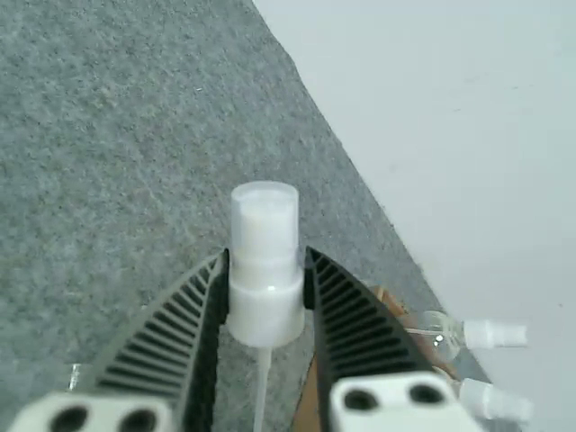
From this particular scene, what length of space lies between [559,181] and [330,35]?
0.285 metres

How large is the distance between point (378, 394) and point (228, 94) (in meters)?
0.299

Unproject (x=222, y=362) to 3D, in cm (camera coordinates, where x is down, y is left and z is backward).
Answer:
(8.7, 3.9, -25.0)

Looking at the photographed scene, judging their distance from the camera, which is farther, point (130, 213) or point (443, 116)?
point (443, 116)

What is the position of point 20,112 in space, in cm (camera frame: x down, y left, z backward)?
(-5.8, 14.3, -21.9)

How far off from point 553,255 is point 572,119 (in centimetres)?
16.0

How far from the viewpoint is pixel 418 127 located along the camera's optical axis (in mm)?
457

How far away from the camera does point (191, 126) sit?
0.297m

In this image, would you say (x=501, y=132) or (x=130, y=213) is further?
(x=501, y=132)

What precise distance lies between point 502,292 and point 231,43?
17.21 inches

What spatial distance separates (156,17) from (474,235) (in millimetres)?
415

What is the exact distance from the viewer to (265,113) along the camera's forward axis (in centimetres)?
36.2

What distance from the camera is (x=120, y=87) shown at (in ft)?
0.878

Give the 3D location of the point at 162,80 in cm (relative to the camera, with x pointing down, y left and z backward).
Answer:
(-10.1, 9.0, -29.4)

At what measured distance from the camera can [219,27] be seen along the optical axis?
14.29 inches

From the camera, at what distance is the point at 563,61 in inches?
14.48

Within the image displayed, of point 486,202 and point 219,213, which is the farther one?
point 486,202

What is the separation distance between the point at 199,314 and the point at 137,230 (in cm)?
15.2

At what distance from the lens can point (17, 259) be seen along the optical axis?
0.638 ft

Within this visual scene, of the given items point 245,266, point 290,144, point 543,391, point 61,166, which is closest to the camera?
point 245,266

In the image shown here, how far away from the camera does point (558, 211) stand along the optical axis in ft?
1.436

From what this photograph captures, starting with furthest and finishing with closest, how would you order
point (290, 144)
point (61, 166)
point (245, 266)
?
point (290, 144) > point (61, 166) > point (245, 266)

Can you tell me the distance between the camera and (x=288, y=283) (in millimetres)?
125
